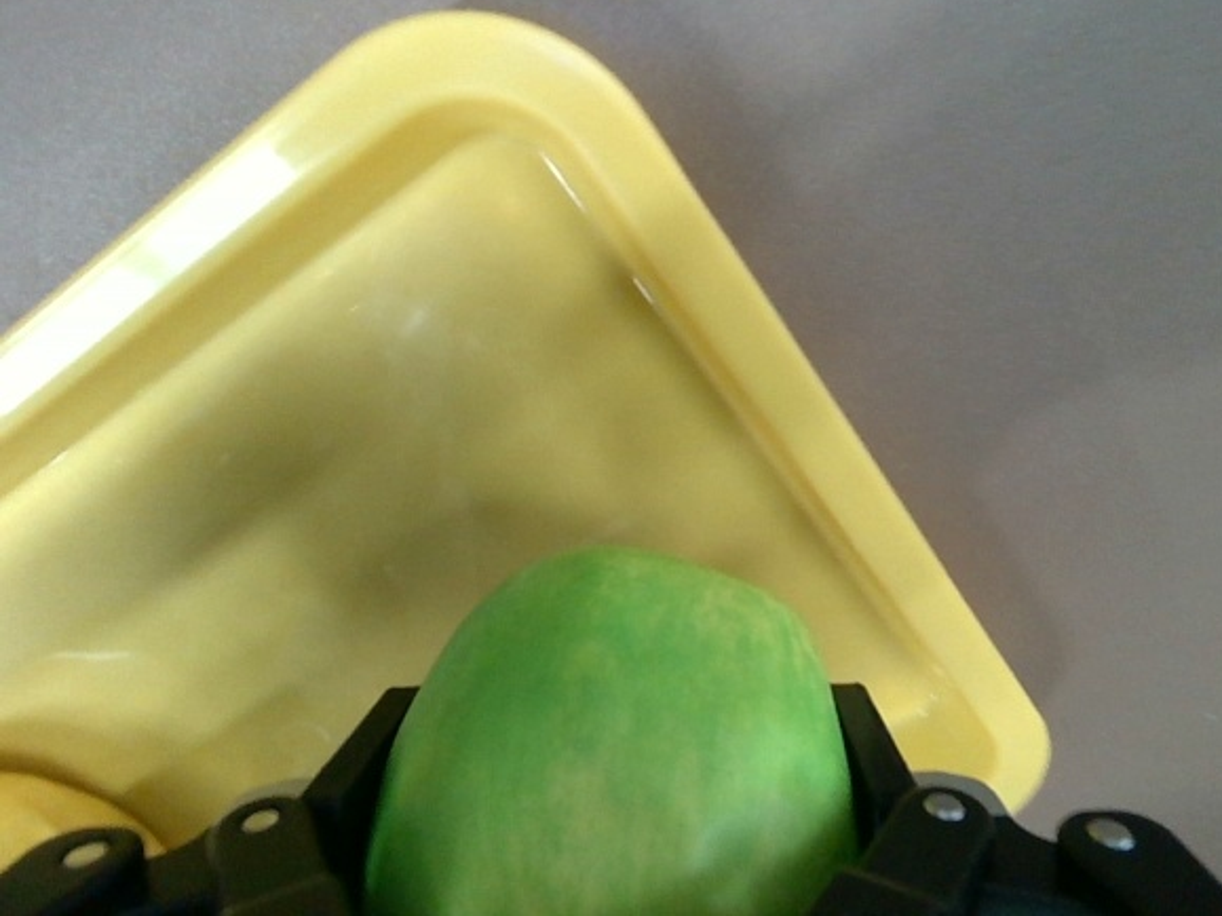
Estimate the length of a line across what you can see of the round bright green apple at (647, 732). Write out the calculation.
Real size ≈ 6.6 cm
Edge pixels: (399, 732), (838, 732)
Size in pixels = 838 - 399 = 439 px
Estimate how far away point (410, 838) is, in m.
0.105
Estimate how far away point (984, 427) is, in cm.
21.2
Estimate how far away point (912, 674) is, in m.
0.244
